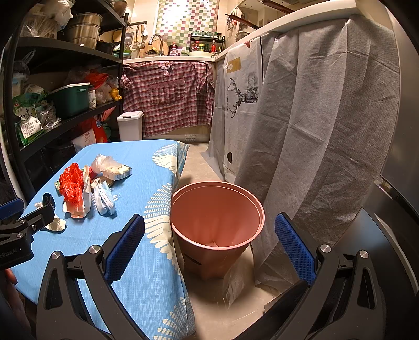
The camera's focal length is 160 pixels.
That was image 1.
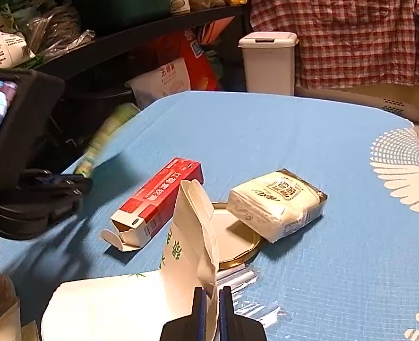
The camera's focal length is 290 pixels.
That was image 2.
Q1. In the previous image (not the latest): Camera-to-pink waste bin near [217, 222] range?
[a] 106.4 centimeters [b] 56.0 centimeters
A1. b

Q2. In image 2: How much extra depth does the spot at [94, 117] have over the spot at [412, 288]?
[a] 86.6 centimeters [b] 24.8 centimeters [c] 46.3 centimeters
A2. c

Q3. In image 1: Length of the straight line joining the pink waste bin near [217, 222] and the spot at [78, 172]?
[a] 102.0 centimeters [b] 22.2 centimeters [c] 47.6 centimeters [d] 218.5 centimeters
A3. c

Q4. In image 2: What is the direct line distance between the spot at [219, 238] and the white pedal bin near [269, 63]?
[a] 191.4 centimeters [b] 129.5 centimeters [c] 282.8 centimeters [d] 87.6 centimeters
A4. d

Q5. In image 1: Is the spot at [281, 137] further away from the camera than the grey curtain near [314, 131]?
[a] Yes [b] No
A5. a

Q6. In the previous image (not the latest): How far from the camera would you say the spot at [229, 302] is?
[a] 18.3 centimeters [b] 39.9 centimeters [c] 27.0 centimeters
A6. b

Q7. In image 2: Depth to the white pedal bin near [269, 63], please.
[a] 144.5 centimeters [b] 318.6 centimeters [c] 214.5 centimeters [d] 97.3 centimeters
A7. d

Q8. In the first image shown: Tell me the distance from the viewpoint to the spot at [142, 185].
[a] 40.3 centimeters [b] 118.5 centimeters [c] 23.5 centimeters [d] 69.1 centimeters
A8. a

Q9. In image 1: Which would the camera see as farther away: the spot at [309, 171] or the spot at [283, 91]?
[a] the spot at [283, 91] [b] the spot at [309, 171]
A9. a

